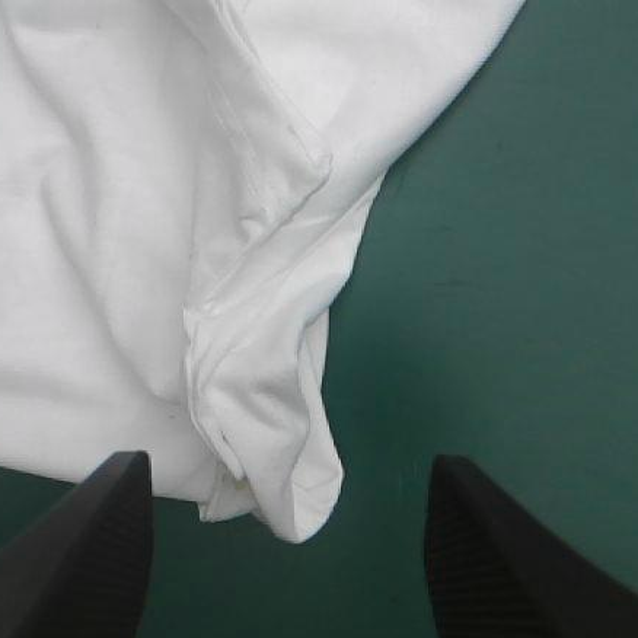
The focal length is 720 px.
Question: Left/right offset of the T-shirt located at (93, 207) with respect to the end effector? [centimeters] A rough figure will do. Answer in JSON. Count right as positive.
Answer: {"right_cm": -8}

Question: In the approach direction, what's the distance between the fingertips and the T-shirt? [centimeters] A rough figure will do. Answer in JSON.
Answer: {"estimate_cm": 18}

